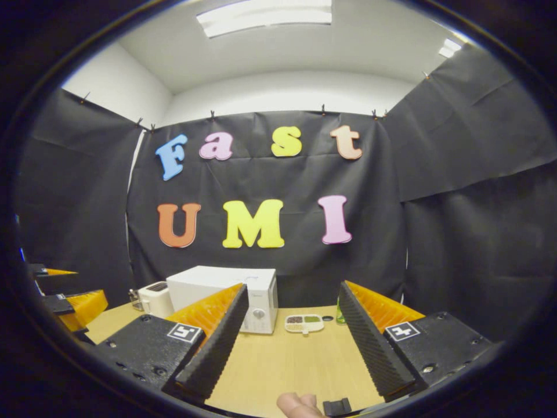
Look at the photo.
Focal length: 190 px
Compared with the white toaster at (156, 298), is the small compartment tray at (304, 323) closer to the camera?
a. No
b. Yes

a.

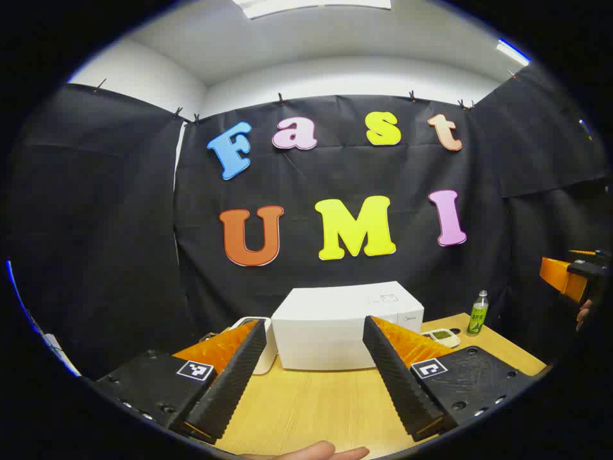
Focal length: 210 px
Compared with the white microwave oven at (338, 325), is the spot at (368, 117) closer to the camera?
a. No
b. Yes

a.

